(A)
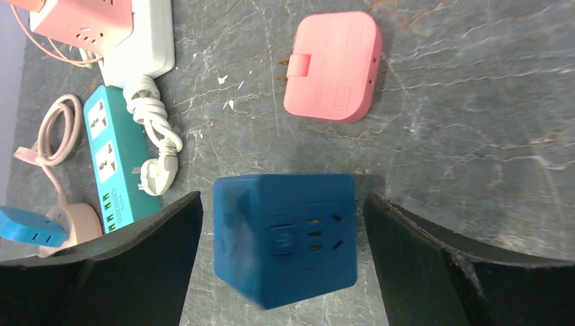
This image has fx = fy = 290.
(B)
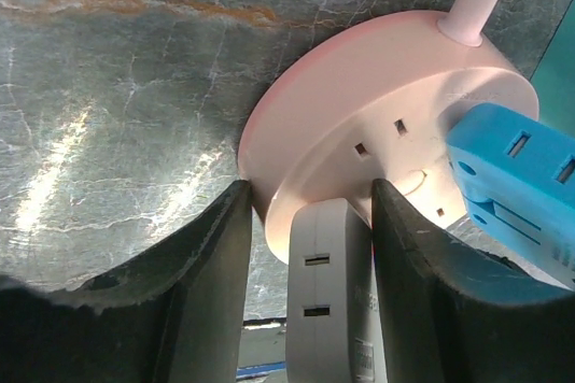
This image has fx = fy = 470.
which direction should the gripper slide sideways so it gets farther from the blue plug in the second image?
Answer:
left
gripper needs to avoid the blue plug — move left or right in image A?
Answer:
right
